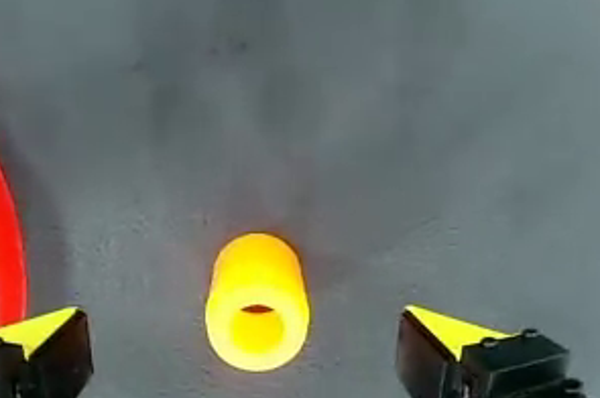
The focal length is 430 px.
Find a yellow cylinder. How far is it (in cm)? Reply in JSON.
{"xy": [257, 309], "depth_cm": 11.3}
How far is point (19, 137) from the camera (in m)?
0.15
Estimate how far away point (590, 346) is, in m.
0.16
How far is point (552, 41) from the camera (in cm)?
15.3
